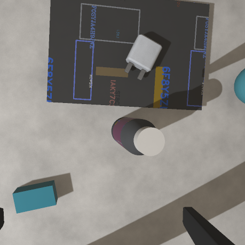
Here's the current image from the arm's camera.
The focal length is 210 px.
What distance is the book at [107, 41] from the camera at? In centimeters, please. 32.1
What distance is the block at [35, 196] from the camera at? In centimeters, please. 30.2
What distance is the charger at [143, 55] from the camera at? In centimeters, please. 31.2
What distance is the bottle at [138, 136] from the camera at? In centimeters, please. 22.3
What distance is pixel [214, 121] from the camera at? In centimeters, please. 38.0
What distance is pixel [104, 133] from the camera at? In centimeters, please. 34.3
